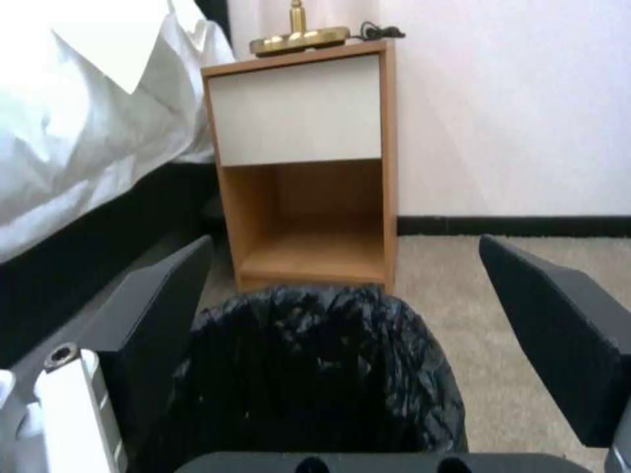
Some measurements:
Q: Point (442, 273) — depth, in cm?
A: Depth: 83.3 centimeters.
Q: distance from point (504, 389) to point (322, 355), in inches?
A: Best guess: 15.8 inches.
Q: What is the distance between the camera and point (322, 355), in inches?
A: About 12.8 inches.
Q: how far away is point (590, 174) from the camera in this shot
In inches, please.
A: Somewhere near 32.8 inches.
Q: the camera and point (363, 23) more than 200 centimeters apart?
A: No.
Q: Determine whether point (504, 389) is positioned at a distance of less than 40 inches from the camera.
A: Yes.
